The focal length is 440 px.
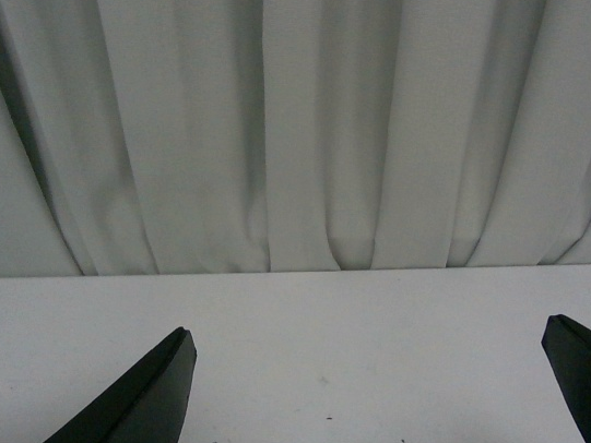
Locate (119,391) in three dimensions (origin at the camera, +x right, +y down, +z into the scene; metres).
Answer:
(-0.032, 0.031, 0.080)

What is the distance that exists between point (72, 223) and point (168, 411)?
500 millimetres

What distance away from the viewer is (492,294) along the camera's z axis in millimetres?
514

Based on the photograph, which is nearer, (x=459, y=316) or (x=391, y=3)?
(x=391, y=3)

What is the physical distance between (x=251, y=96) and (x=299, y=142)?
0.065 m

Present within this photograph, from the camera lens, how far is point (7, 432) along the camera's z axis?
0.379 m

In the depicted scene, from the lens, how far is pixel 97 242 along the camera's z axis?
536 mm

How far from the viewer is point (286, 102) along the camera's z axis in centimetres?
41.0

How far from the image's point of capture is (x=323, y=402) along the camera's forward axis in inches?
15.33

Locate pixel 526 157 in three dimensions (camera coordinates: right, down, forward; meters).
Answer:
(0.241, -0.067, 0.444)

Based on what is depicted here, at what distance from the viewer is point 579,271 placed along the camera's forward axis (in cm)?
54.7

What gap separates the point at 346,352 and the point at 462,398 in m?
0.118

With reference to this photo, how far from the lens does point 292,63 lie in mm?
390

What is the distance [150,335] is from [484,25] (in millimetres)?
447

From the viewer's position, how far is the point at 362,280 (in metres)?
0.548

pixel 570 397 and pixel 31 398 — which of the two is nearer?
pixel 570 397

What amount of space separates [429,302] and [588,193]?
0.223 meters

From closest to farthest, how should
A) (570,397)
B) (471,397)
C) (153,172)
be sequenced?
1. (570,397)
2. (471,397)
3. (153,172)

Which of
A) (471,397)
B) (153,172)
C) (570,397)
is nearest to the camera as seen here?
(570,397)

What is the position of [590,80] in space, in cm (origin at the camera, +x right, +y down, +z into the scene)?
(27.5, -13.2, 39.4)

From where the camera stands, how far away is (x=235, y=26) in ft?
1.291

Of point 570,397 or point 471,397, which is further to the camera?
point 471,397

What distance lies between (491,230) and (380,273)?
5.71 inches
